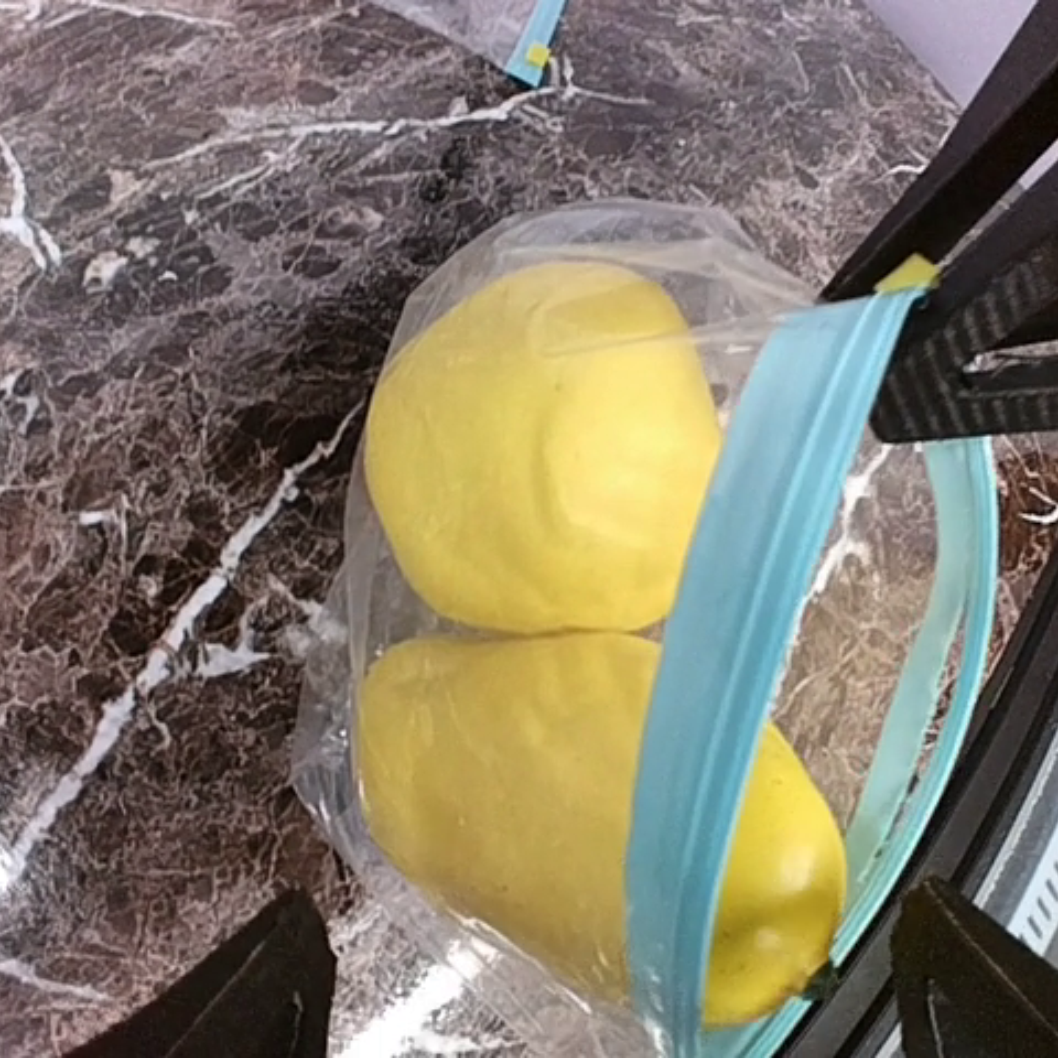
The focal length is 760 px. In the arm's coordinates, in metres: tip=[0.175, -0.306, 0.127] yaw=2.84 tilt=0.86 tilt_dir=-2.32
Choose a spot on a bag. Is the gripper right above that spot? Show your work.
Bag: pixel (640, 538)
Going straight down, the gripper lands at: (616, 932)
Gap right in the picture ≈ 0.010 m
Gap up in the picture ≈ 0.060 m
Picture right, in the arm's axes = (cos(yaw), sin(yaw)) = (cos(2.84), sin(2.84)) = (-0.955, 0.297)
Picture up, in the arm's axes = (-sin(yaw), cos(yaw)) = (-0.297, -0.955)
Move = gap right × picture right + gap up × picture up = 0.010 × (-0.955, 0.297) + 0.060 × (-0.297, -0.955) = (-0.027, -0.054) m
New position = tip + move = (0.175, -0.306) + (-0.027, -0.054) = (0.148, -0.360) m
Length of the move = √((-0.027)² + (-0.054)²) = 0.060 m
Lined up (within 0.02 m)? 0.060 ≥ 0.02, so no
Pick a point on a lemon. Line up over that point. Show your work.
Lemon: pixel (541, 450)
Going straight down, the gripper lands at: (616, 932)
Gap right in the picture ≈ -0.008 m
Gap up in the picture ≈ 0.072 m
Picture right, in the arm's axes = (cos(yaw), sin(yaw)) = (cos(2.84), sin(2.84)) = (-0.955, 0.297)
Picture up, in the arm's axes = (-sin(yaw), cos(yaw)) = (-0.297, -0.955)
Move = gap right × picture right + gap up × picture up = -0.008 × (-0.955, 0.297) + 0.072 × (-0.297, -0.955) = (-0.014, -0.071) m
New position = tip + move = (0.175, -0.306) + (-0.014, -0.071) = (0.161, -0.377) m
Length of the move = √((-0.014)² + (-0.071)²) = 0.072 m
Lined up to begin with (within 0.02 m)? 0.072 ≥ 0.02, so no
